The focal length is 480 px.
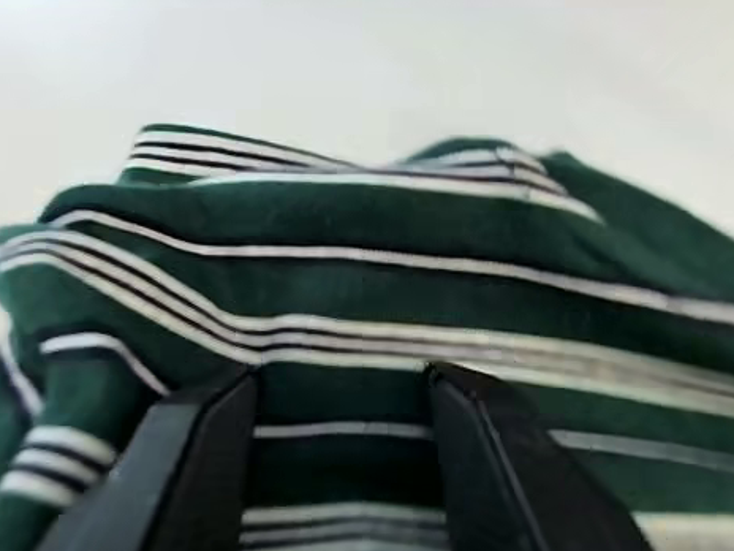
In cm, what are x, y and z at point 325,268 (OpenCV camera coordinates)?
(-0.9, -0.1, 10.4)

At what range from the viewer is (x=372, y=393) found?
9.8 cm

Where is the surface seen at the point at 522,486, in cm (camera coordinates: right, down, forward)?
(2.0, 2.7, 5.9)

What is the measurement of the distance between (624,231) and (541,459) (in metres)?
0.072

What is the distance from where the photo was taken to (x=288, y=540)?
84 millimetres

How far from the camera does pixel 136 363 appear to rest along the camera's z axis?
0.091 m

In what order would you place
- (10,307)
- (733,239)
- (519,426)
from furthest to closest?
(733,239), (10,307), (519,426)

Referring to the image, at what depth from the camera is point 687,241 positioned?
117mm

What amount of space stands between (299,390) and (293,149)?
2.77 inches

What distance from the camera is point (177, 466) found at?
6.0 cm

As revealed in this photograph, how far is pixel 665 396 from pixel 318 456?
0.241 feet

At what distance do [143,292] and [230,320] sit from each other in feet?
0.060

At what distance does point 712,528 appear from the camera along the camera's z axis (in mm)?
89

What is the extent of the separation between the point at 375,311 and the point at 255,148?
0.200 ft

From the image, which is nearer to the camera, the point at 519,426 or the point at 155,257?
the point at 519,426

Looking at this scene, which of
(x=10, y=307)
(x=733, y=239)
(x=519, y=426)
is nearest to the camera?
(x=519, y=426)

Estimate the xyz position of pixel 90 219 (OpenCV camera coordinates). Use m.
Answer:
(-0.058, -0.012, 0.101)

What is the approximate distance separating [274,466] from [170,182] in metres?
0.073

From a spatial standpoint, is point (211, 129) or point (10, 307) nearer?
point (10, 307)

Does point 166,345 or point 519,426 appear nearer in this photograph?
point 519,426

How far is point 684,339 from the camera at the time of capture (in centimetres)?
10.4

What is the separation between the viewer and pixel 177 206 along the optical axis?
4.21 inches

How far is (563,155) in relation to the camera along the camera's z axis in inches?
5.30
